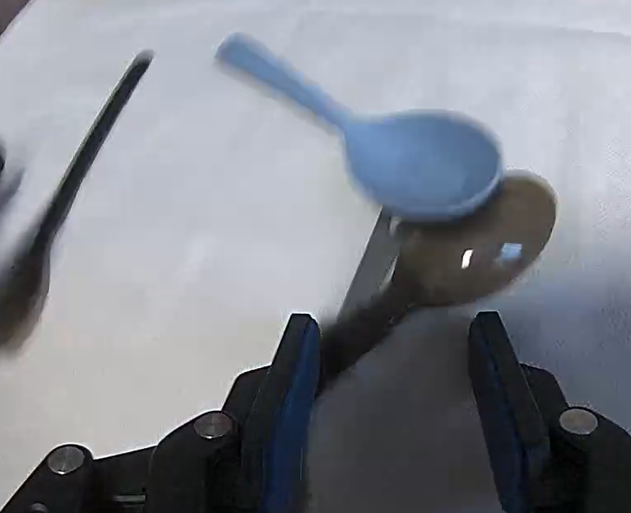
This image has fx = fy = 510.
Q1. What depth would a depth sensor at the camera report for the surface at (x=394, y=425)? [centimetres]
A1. Approximately 11.9 cm.

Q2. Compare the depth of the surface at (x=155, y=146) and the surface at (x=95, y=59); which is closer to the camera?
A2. The surface at (x=155, y=146).

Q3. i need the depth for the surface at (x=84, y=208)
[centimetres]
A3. Approximately 20.0 cm.

